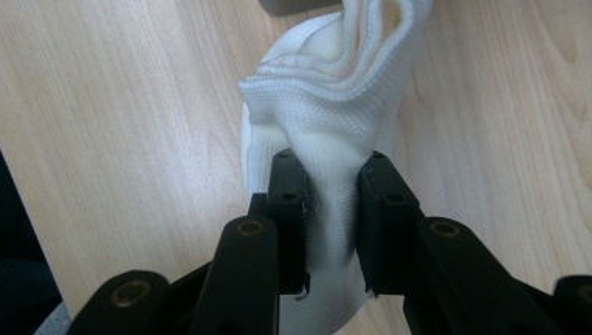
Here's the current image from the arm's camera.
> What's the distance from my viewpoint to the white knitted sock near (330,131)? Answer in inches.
3.6
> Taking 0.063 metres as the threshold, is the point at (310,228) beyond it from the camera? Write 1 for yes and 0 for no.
1
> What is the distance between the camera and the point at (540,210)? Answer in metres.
0.221
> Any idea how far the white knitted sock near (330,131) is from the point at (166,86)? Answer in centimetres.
14.4
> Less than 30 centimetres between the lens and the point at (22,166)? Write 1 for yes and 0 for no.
1
